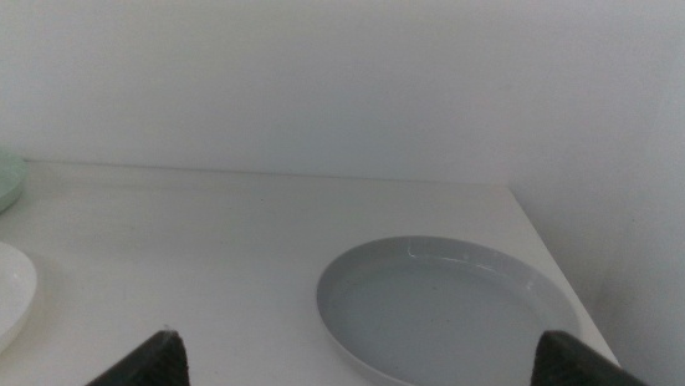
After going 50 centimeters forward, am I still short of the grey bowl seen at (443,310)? no
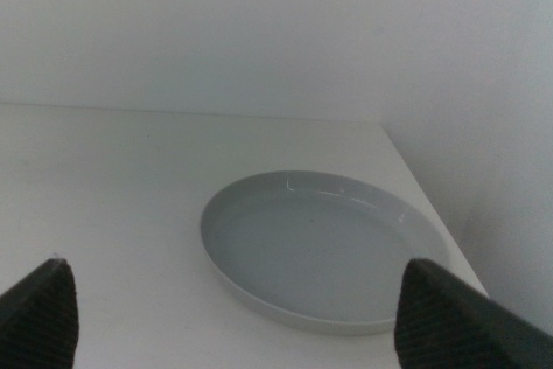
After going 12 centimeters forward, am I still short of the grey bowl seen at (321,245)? yes
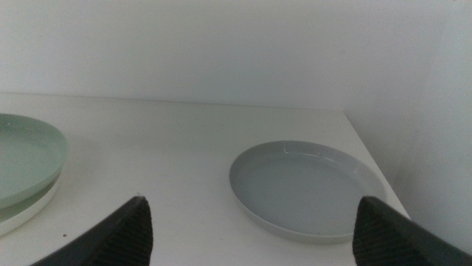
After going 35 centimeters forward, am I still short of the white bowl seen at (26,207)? no
